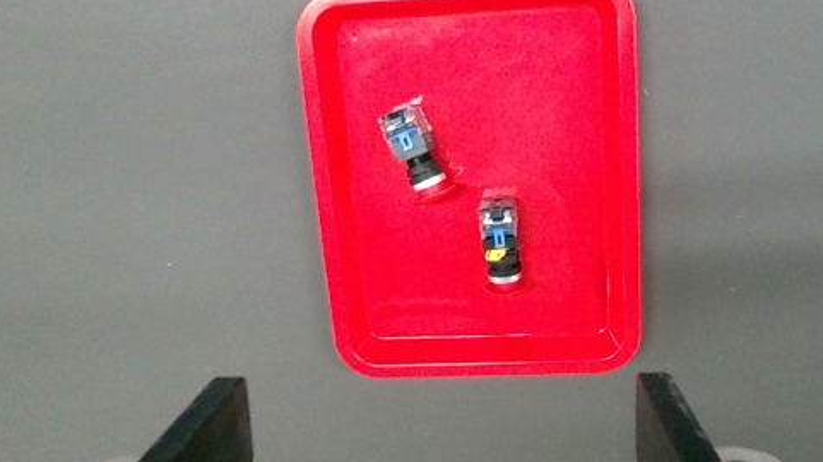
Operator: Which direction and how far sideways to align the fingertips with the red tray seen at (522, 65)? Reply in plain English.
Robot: Centering the tool tip on the red tray calls for a sideways translation of 3.8 centimeters to the right.
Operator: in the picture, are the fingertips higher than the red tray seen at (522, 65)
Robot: No.
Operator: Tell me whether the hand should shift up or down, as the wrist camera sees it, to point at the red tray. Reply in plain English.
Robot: To be aimed dead at the red tray, I should move in my camera view up.
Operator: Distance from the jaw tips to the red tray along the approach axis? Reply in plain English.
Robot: To be level with the red tray, the gripper must still advance 38.7 centimeters.
